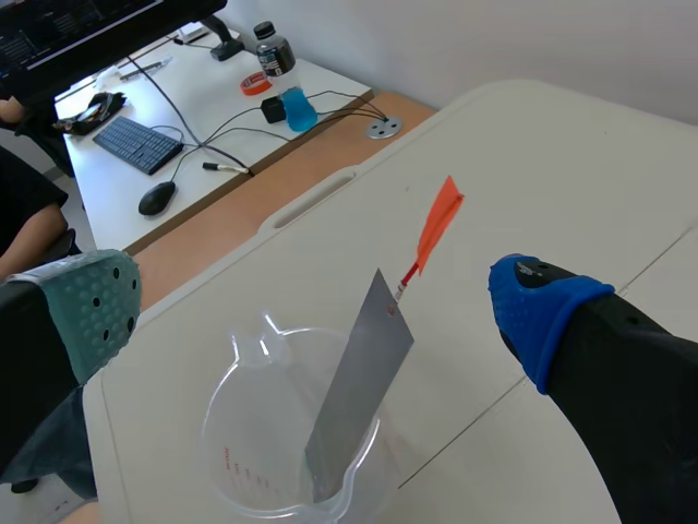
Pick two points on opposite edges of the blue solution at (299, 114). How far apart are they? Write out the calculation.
Actual size ≈ 9.1 cm
Opposite edges: (288, 90), (307, 129)
Size in the image = √((307 - 288)² + (129 - 90)²) = 43 px
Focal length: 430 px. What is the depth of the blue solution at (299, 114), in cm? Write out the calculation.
Distance = focal length × actual size / size in the image = 430 × 9.1 / 43 = 91.0 cm
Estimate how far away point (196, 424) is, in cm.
31.7
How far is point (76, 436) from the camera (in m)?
0.861
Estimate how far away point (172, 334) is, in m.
0.379
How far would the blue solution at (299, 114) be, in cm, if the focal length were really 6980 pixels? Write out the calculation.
Distance = focal length × actual size / size in the image = 6980 × 9.1 / 43 = 1477.2 cm
